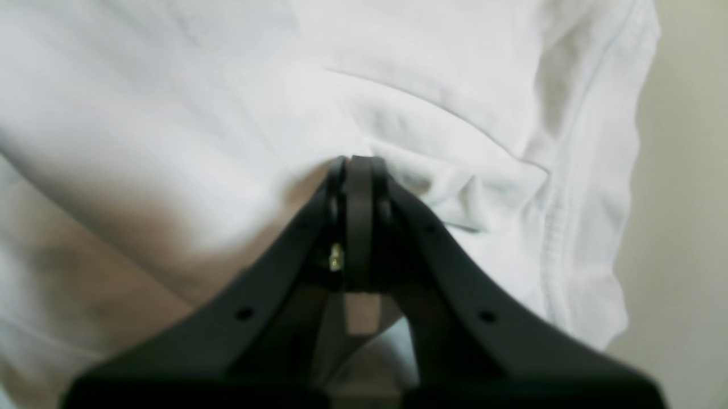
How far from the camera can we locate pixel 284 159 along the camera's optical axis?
11.8cm

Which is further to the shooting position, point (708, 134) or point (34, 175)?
point (708, 134)

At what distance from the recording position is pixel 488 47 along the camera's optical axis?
0.137 metres

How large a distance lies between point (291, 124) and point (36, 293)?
102mm

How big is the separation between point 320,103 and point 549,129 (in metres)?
0.106

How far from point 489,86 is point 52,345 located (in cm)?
19.0

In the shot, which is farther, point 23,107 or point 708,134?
point 708,134

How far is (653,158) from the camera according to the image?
179mm

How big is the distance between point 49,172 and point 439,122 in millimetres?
139

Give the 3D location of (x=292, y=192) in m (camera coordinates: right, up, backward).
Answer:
(-0.028, 0.005, -0.119)

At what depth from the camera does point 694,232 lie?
0.186 metres

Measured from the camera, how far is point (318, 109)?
4.80 inches

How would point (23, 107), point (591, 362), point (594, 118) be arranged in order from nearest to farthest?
point (591, 362) < point (23, 107) < point (594, 118)

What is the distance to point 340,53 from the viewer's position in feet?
0.405

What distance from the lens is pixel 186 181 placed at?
0.108m

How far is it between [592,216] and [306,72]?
0.492 feet

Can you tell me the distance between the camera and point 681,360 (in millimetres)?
186

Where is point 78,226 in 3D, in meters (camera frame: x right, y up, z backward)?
(-0.096, -0.007, -0.104)

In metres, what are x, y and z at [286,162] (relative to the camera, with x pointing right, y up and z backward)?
(-0.030, 0.016, -0.118)

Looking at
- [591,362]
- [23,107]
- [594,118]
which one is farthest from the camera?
[594,118]

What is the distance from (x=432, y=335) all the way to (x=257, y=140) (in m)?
0.089

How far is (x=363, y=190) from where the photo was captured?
96 mm

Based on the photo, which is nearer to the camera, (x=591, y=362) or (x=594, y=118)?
(x=591, y=362)
